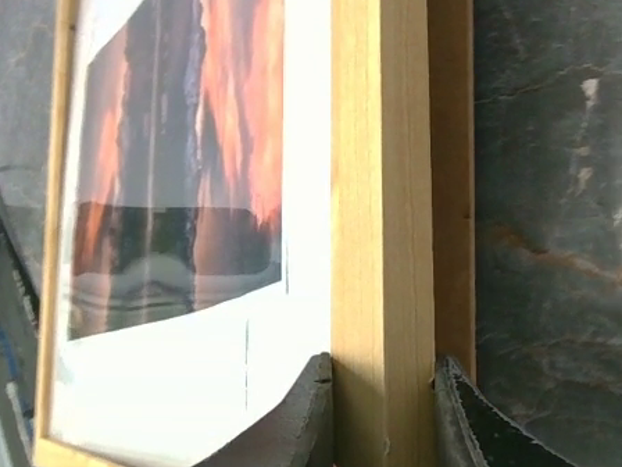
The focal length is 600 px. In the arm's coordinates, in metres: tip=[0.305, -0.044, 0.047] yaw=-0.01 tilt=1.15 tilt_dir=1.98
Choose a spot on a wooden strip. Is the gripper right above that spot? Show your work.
Wooden strip: pixel (382, 250)
Where the gripper would land: (494, 366)
Offset right in the picture ≈ 0.014 m (measured in the arm's xy plane; from this camera angle, the point appears left of the landing spot)
Offset up in the picture ≈ 0.025 m
Picture right, in the arm's axes = (cos(yaw), sin(yaw)) = (cos(-0.01), sin(-0.01)) = (1.000, -0.010)
Picture up, in the arm's axes = (-sin(yaw), cos(yaw)) = (0.010, 1.000)
Move = offset right · picture right + offset up · picture up = 0.014 · (1.000, -0.010) + 0.025 · (0.010, 1.000) = (0.014, 0.025) m
New position = tip + move = (0.305, -0.044) + (0.014, 0.025) = (0.319, -0.019) m
Distance to move = √(0.014² + 0.025²) = 0.029 m
Lined up (within 0.02 m)? 0.029 ≥ 0.02, so no
